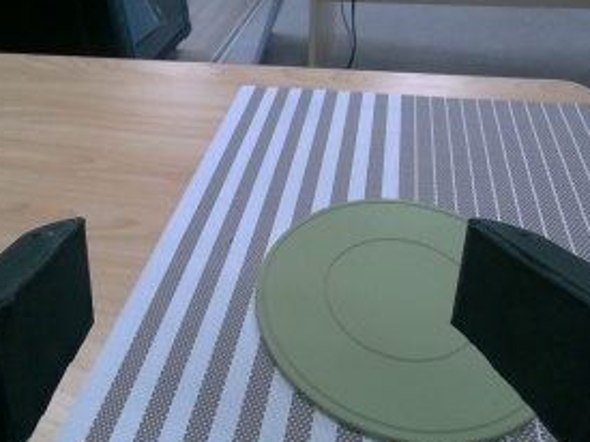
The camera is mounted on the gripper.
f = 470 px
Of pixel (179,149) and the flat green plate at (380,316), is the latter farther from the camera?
Nope.
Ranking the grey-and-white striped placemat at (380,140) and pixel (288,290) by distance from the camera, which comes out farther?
grey-and-white striped placemat at (380,140)
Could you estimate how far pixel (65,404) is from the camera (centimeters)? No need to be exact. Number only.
22
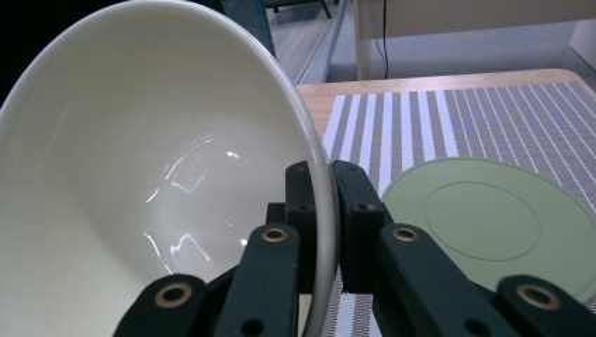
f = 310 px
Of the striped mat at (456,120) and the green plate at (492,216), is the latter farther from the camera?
Nope.
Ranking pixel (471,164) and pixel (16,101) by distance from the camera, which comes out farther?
pixel (471,164)
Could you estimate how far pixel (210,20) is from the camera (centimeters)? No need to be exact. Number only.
10
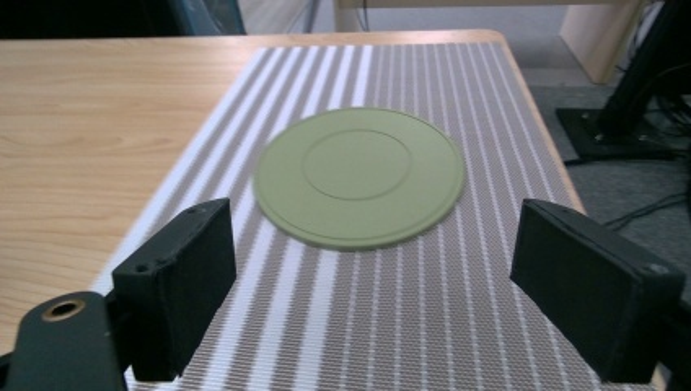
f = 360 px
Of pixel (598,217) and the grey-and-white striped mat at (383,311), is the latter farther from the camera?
Nope.
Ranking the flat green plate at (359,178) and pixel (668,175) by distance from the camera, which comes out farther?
pixel (668,175)
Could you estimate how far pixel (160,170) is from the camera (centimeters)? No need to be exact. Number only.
30
